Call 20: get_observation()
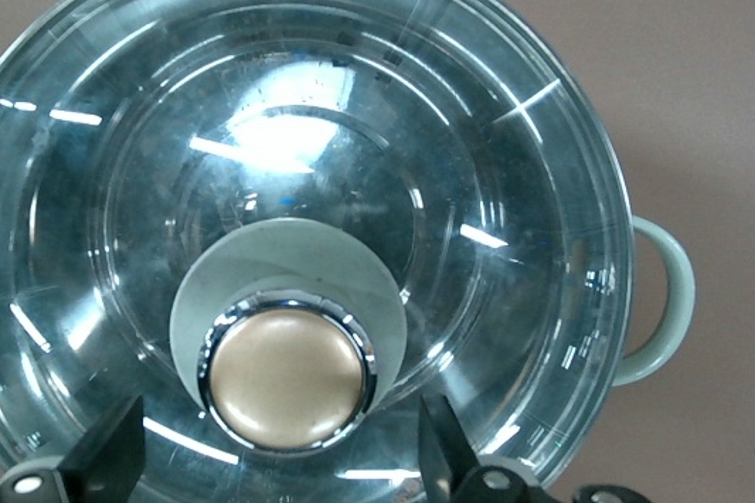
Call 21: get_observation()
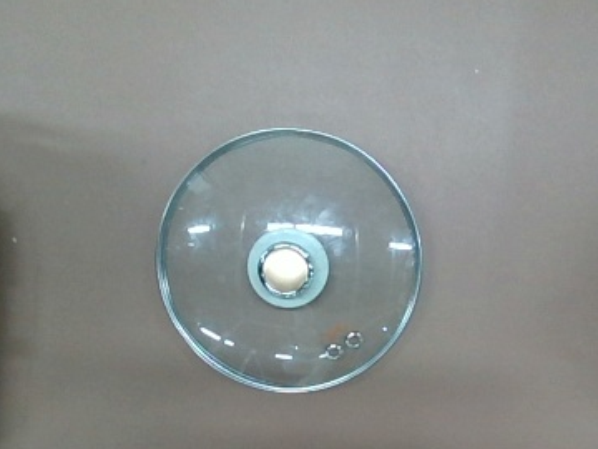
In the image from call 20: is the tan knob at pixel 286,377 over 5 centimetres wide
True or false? False.
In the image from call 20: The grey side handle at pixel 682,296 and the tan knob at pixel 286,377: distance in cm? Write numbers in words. Seventeen centimetres.
